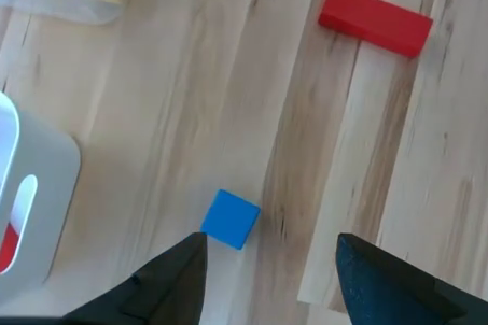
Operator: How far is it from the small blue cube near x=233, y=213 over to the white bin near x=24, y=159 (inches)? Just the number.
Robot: 4.8
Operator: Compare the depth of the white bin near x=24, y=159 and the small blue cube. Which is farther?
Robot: small blue cube
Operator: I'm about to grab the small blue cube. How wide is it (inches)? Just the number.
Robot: 1.2
